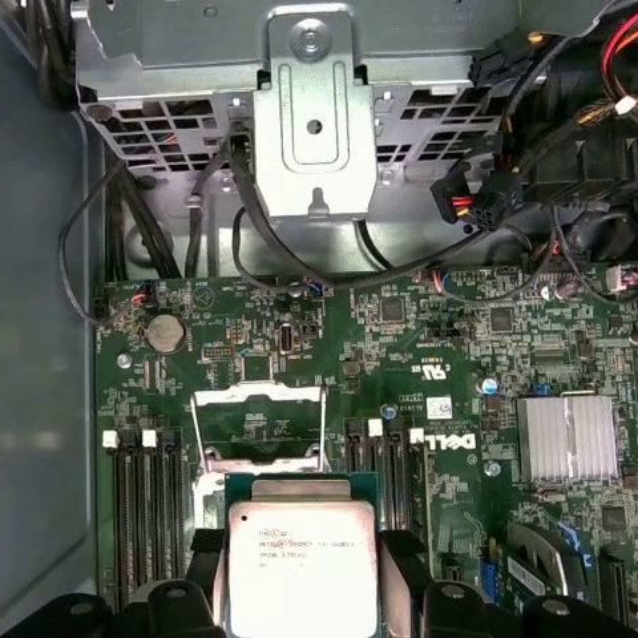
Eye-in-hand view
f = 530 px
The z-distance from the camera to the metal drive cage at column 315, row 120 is 21 cm.
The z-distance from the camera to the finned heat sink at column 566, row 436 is 27 cm.
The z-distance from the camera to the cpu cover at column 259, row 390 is 28 cm.
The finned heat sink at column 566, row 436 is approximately 5 cm in width.
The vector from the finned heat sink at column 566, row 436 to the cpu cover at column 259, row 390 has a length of 16 cm.
